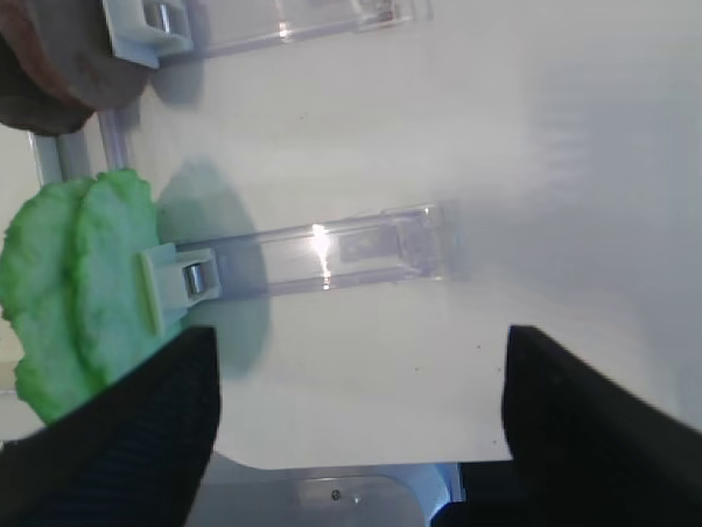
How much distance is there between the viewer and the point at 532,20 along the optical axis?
0.848 feet

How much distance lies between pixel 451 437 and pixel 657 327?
0.114 m

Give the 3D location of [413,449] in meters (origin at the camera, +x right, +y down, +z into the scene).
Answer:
(0.033, 0.098, 0.303)

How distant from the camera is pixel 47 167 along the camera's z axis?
1.015 feet

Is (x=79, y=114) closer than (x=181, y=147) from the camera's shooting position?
Yes

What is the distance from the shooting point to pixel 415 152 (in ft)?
0.910

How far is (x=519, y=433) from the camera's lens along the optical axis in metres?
0.112

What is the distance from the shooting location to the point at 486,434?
0.966 feet

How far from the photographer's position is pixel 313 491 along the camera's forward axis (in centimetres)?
57.2

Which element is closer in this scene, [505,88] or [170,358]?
[170,358]

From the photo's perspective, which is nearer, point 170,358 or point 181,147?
point 170,358

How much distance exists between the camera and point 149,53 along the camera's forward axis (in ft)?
0.905

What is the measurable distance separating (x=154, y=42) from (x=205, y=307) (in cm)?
13.5

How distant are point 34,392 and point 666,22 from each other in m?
0.289

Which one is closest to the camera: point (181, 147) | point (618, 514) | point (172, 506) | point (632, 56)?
point (618, 514)

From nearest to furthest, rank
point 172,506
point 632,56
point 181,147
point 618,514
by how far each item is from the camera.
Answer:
point 618,514 → point 172,506 → point 632,56 → point 181,147

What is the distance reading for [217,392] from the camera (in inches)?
4.84

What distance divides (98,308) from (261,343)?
0.109m

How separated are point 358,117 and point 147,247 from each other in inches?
4.67

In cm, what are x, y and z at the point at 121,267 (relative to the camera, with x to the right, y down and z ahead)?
(-9.4, 0.2, 23.8)

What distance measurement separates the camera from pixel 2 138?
1.040ft

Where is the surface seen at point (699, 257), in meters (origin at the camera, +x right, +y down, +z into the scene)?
(0.161, -0.003, 0.262)

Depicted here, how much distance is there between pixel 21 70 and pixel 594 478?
0.842 ft
